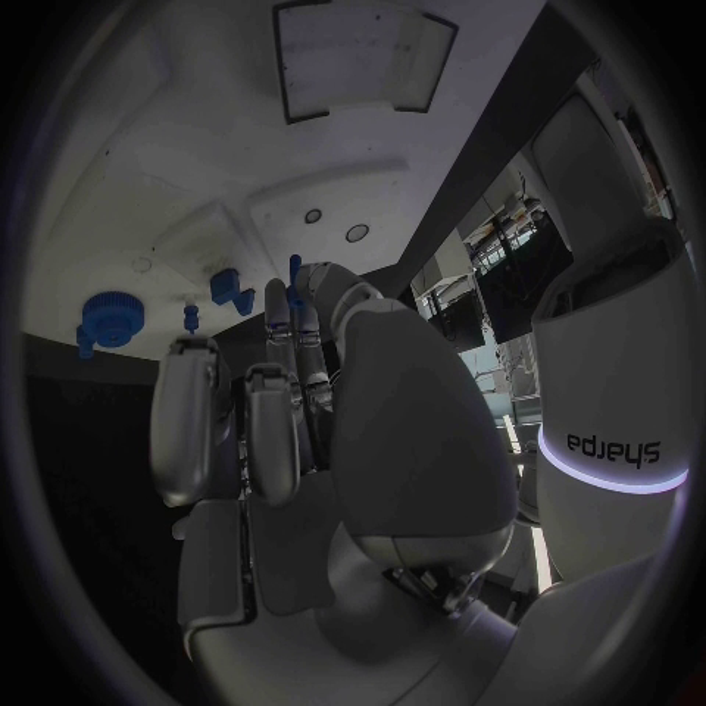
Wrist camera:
viewer distance to pixel (261, 269) (inches): 6.5
camera-to-pixel (512, 319) distance (inches): 33.3
pixel (274, 143) z distance from camera (inches): 3.0
pixel (222, 222) camera range (inches): 4.0
pixel (261, 269) / pixel (512, 319) distance (inches): 46.8
closer to camera (pixel (434, 218) vs pixel (443, 265)): pixel (434, 218)
dist pixel (222, 222) to pixel (259, 200) (inches): 1.1
pixel (259, 200) depth (inches): 4.0
